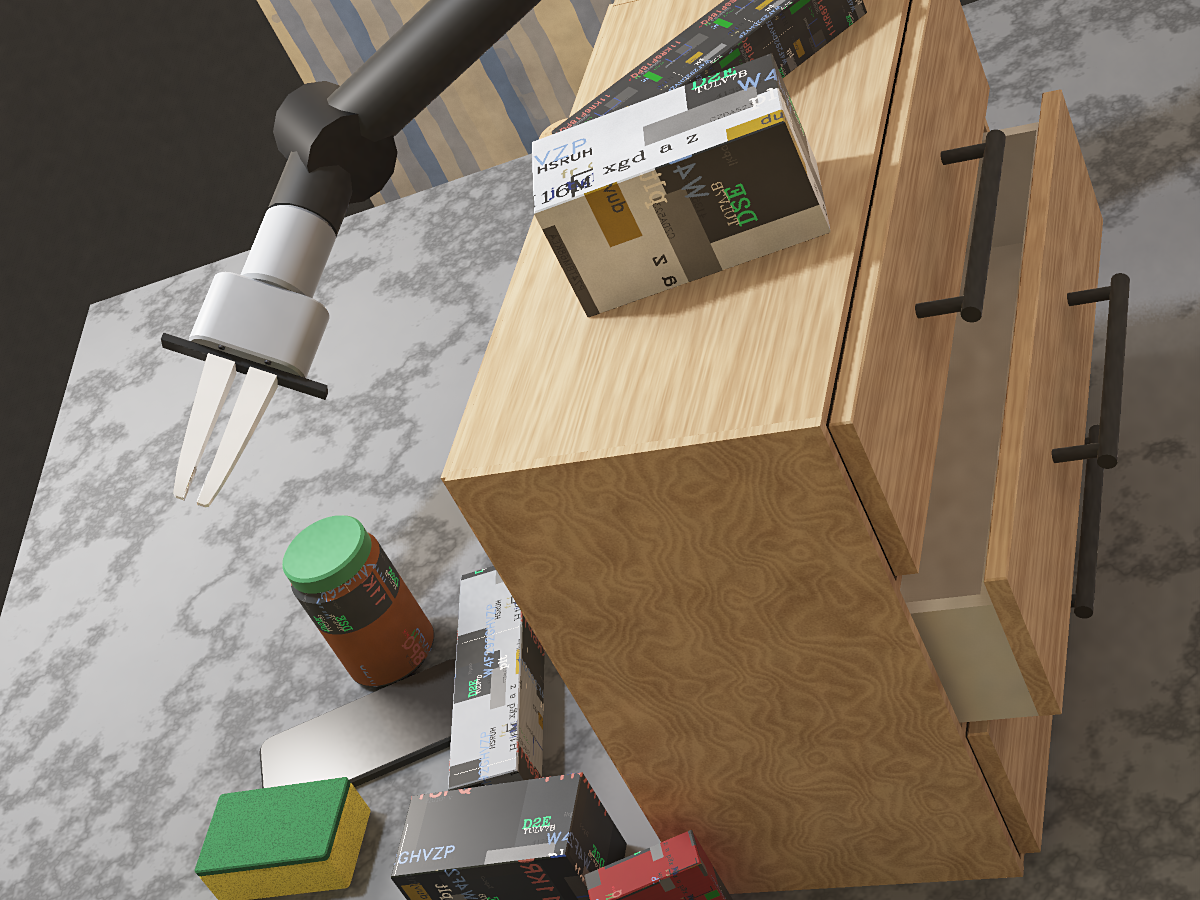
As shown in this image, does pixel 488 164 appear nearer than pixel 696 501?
No

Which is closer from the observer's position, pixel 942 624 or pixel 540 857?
pixel 942 624

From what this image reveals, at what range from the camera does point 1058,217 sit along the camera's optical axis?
1337 millimetres

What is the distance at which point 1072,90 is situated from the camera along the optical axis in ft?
5.879

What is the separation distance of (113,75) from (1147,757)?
3691 mm

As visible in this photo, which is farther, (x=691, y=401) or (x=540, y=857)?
(x=540, y=857)

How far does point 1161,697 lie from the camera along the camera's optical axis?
1325 mm

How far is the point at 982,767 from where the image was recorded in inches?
48.25

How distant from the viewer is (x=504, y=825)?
1351mm

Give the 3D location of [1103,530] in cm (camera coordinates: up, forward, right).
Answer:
(-5.1, 143.8, 31.9)

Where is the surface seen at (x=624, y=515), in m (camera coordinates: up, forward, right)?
(-0.033, 1.127, 0.012)

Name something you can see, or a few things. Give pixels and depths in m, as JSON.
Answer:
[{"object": "box", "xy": [678, 187], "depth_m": 1.140}]

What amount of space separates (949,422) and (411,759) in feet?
1.424

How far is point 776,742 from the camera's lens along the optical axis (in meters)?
1.231

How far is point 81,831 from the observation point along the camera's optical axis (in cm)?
161.2

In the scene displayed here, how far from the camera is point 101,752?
1667 millimetres

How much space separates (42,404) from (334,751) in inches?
93.35

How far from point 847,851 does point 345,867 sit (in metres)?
0.355
